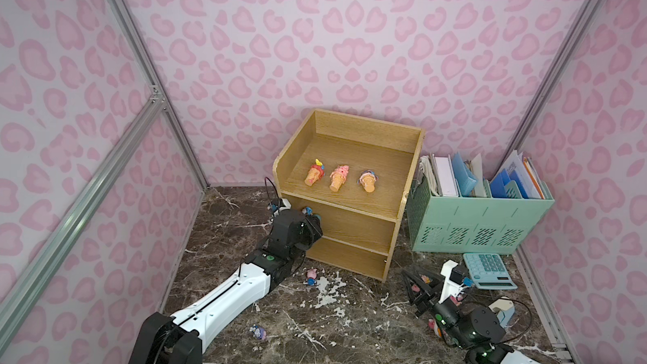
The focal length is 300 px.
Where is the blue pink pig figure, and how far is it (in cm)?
(312, 273), 95.3 cm
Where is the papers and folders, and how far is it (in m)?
(450, 175), 0.881 m
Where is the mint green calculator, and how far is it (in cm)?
(489, 271), 96.2 cm
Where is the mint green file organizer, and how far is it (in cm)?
(438, 223), 90.9 cm
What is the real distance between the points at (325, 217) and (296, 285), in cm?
23.9
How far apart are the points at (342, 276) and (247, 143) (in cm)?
59.6
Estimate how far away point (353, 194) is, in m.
0.765
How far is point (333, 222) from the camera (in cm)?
90.3
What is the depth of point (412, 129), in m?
0.808
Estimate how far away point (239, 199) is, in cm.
119.8
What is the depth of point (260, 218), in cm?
113.9
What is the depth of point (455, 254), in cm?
102.0
